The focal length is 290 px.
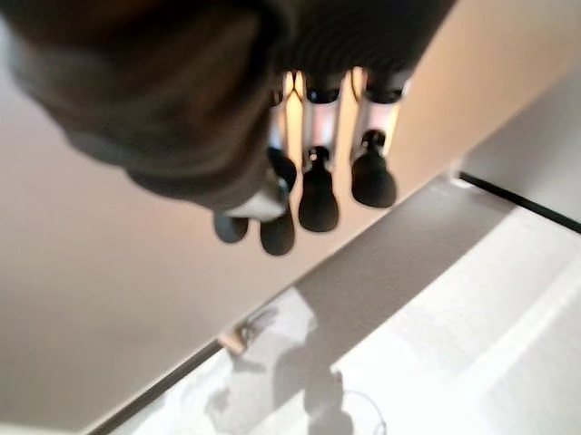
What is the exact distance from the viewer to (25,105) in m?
0.20

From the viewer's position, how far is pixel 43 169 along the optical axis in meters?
0.22

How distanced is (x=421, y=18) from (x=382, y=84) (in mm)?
32

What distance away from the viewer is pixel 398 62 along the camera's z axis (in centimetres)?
7.2

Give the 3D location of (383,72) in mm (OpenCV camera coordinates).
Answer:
(30, -44, 80)

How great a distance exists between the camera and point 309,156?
0.14 metres

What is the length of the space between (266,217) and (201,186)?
5.5 cm

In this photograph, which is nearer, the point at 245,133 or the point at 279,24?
the point at 279,24

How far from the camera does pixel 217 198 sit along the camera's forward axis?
95 millimetres

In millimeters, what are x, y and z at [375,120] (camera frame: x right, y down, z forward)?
(43, -48, 126)

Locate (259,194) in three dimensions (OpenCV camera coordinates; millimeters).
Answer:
(-7, -15, 114)

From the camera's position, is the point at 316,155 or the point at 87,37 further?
the point at 316,155

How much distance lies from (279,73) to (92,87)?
0.147 ft

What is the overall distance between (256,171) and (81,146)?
0.05m

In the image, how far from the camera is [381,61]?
72mm

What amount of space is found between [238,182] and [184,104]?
0.136ft

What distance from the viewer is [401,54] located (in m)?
0.07

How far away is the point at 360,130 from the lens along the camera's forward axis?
13.4 cm

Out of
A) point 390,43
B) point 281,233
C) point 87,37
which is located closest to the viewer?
point 87,37

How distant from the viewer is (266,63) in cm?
6.3

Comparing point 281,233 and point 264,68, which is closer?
point 264,68

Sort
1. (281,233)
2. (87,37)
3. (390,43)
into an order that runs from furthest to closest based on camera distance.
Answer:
1. (281,233)
2. (390,43)
3. (87,37)
